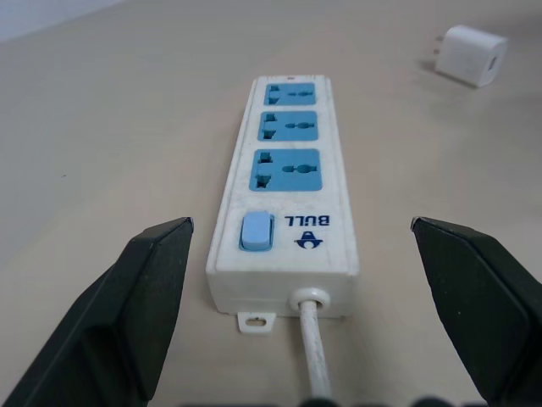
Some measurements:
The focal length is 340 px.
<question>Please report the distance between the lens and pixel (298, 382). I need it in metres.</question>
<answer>0.126 metres.</answer>
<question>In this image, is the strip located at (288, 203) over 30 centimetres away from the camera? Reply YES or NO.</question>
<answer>NO.</answer>
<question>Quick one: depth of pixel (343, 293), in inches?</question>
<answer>4.9 inches.</answer>
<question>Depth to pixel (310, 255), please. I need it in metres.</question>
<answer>0.121 metres.</answer>
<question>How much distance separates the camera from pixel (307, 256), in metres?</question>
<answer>0.121 metres.</answer>
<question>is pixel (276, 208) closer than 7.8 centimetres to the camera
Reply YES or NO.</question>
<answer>NO.</answer>
